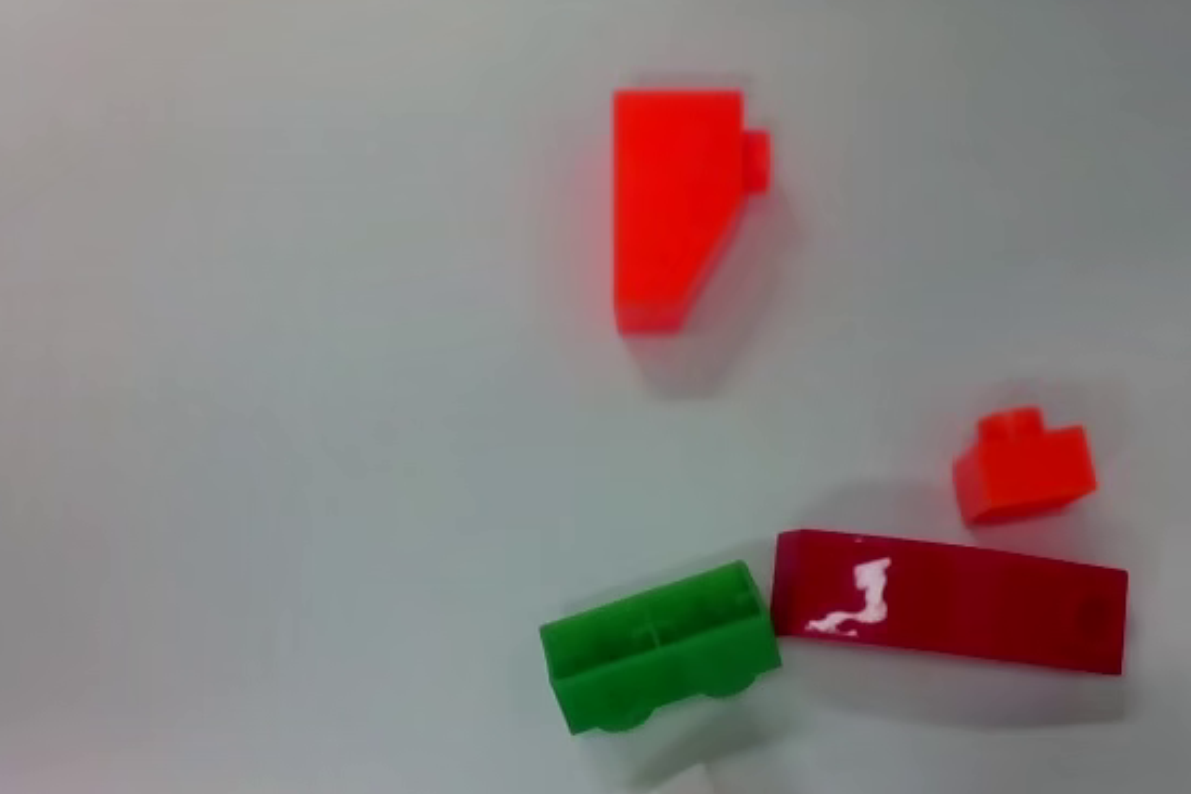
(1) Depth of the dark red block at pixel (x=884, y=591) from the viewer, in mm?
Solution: 181 millimeters.
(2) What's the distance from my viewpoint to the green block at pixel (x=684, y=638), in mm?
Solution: 179 millimeters.
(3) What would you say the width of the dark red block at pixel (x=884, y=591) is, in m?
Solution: 0.015 meters.
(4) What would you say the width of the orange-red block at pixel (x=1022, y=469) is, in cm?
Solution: 1.8 centimeters.
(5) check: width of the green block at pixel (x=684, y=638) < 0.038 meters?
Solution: Yes.
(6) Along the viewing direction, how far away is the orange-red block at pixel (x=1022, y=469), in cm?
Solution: 18.1 centimeters.
